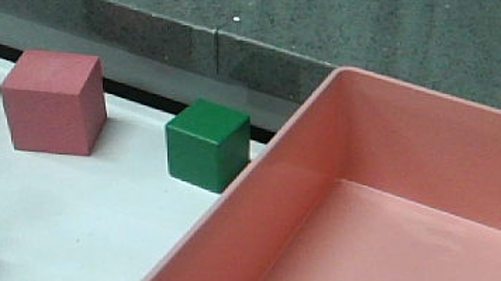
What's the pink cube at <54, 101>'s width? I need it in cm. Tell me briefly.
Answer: The width across the pink cube at <54, 101> works out to 7.9 cm.
